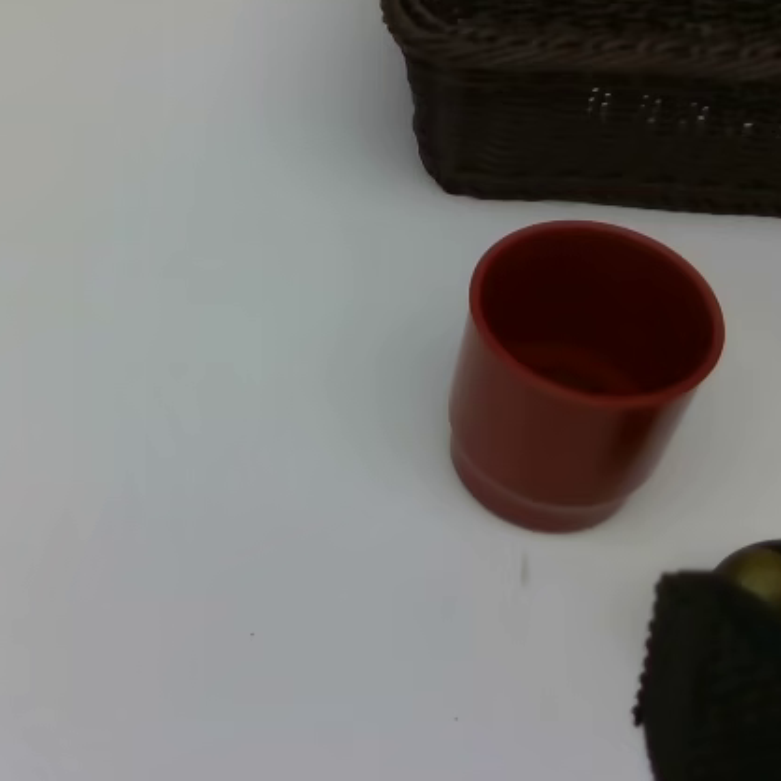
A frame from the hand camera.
Across, is the cup bigger than 10 cm? Write 1 for yes and 0 for no.
=> 0
Depth estimate for the cup, please. I need it in centimeters.
=> 42.7 cm.
How long do you think the cup is, in centimeters?
=> 10.9 cm.
